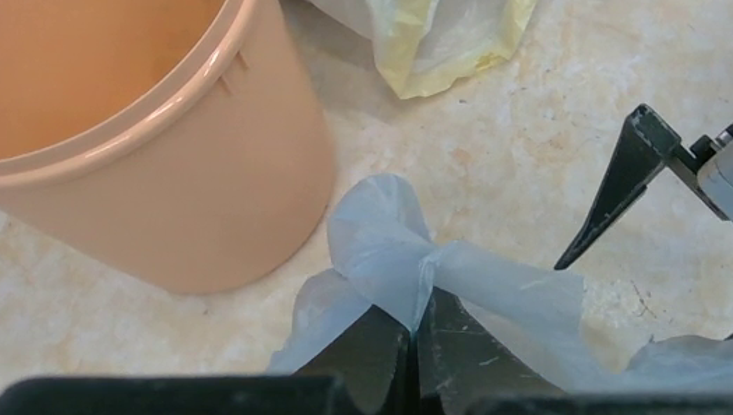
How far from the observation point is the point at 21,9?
44.3cm

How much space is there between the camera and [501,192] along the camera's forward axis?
19.55 inches

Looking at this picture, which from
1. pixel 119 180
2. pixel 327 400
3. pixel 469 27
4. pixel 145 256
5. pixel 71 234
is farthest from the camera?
pixel 469 27

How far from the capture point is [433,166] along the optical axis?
1.710 feet

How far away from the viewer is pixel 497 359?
0.291 ft

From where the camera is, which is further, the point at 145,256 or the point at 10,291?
the point at 10,291

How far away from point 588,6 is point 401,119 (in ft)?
0.703

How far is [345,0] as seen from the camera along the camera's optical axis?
0.471m

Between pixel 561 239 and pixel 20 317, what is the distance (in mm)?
463

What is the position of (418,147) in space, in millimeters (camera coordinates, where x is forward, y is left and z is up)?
(533, -47, 53)

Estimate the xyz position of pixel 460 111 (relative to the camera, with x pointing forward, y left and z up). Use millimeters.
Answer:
(539, -85, 87)

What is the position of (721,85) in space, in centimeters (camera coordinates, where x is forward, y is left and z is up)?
(49.4, -30.8, 10.5)

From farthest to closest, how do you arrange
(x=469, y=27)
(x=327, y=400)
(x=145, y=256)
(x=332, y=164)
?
(x=469, y=27)
(x=332, y=164)
(x=145, y=256)
(x=327, y=400)

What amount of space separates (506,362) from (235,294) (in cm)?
44.3

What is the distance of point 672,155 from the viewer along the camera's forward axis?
0.726 ft

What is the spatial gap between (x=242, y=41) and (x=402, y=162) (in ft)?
0.787

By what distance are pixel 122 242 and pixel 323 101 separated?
25.5 centimetres

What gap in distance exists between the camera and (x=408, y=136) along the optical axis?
1.770 ft

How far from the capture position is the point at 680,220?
0.453 meters

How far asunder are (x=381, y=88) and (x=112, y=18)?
0.232 metres

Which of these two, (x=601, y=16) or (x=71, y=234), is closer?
(x=71, y=234)

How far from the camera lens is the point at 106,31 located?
497 mm
